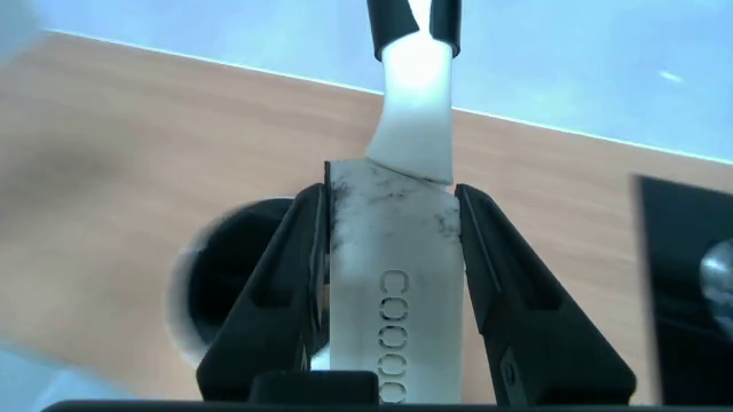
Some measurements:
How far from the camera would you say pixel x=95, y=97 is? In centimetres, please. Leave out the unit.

80.9

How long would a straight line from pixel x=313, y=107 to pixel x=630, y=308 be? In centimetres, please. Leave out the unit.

61.5

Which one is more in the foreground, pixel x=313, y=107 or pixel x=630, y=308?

pixel x=630, y=308

